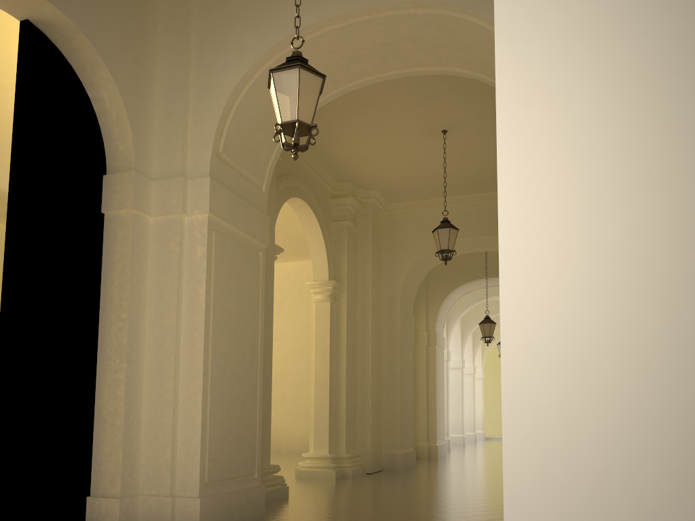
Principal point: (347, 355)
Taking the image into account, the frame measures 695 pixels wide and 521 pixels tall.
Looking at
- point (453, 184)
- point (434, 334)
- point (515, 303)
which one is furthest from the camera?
point (434, 334)

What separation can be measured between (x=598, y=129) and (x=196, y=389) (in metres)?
5.93

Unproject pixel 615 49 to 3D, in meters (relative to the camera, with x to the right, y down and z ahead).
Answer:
(0.48, -0.55, 1.06)

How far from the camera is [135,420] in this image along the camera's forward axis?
652cm

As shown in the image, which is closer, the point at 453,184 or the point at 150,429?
the point at 150,429

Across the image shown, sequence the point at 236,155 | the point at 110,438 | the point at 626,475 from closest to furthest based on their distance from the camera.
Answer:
the point at 626,475 < the point at 110,438 < the point at 236,155

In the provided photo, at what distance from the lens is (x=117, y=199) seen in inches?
260

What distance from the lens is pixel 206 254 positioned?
6.67m

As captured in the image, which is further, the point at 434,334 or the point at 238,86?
the point at 434,334

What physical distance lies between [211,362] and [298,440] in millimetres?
13751

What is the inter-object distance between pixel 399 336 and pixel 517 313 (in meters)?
13.6

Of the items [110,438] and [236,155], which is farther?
[236,155]

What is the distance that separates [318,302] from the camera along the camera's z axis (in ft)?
43.1

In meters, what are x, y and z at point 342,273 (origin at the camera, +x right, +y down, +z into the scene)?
(-0.11, -1.86, 13.41)

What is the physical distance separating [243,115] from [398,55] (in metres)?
1.99

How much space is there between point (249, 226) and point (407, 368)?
8483mm

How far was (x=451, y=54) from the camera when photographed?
692 centimetres

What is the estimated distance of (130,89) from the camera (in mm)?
6599

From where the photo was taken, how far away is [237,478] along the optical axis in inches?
285

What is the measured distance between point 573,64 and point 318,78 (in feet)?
12.8

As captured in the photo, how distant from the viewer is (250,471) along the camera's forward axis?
294 inches

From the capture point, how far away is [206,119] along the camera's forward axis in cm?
686

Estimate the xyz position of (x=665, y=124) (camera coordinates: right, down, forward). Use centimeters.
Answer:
(55, -40, 102)
